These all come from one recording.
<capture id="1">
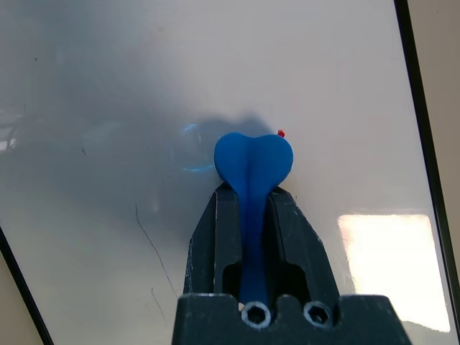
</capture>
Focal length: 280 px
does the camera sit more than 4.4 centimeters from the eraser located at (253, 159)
yes

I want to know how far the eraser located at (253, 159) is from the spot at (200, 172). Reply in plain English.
Roughly 4.1 centimeters.

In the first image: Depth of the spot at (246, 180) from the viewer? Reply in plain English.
Close to 10.8 centimeters.

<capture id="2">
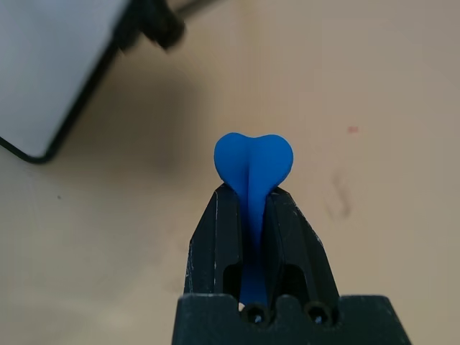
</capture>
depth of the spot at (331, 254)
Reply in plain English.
About 20.8 centimeters.

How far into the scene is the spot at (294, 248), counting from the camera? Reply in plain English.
Roughly 8.2 centimeters from the viewpoint.

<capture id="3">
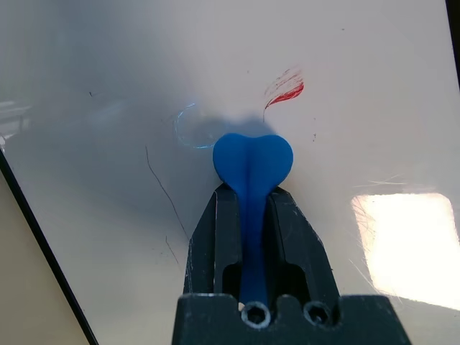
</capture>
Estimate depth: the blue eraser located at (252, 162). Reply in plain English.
It's roughly 10.6 centimeters from the lens.

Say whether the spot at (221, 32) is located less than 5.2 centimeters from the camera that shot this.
no

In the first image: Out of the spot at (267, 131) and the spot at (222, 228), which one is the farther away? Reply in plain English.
I think the spot at (267, 131).

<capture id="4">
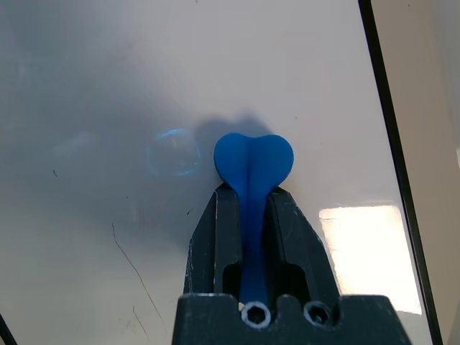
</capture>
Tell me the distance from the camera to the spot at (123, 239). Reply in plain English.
I'd estimate 13.2 centimeters.

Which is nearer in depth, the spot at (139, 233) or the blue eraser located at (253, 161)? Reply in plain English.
I'd say the blue eraser located at (253, 161).

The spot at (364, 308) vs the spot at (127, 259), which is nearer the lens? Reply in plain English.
the spot at (364, 308)

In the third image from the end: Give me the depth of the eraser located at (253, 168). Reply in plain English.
Somewhere near 10.8 centimeters.

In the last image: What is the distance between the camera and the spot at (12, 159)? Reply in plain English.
I'd estimate 11.9 centimeters.

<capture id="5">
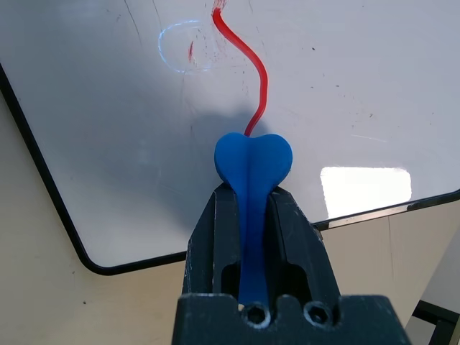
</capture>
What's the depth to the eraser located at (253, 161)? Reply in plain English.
10.8 centimeters from the camera.

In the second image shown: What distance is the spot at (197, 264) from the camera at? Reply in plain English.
It's roughly 7.7 centimeters from the lens.

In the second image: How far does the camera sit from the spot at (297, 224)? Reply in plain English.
The camera is 9.1 centimeters from the spot at (297, 224).

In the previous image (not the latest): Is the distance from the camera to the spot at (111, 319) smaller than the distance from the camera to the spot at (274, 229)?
no

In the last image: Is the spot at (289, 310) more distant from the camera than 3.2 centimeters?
yes

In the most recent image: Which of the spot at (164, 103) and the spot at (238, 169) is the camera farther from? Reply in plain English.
I think the spot at (164, 103).

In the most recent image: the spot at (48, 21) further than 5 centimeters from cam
yes

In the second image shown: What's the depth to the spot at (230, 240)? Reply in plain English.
That's 8.3 centimeters.

